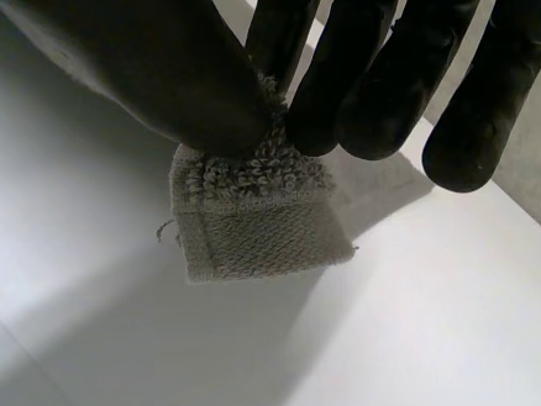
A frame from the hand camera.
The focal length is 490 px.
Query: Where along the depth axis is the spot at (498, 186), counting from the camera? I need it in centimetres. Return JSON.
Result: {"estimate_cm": 58.9}
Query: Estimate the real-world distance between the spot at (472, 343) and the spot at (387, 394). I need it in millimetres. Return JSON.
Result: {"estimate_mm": 106}
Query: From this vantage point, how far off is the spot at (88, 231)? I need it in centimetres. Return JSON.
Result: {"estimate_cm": 22.1}
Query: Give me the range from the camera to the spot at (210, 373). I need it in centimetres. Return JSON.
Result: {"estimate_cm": 20.2}
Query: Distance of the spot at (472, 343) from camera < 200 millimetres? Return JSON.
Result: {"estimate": false}
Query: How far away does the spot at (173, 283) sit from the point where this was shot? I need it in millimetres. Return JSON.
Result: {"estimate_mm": 223}
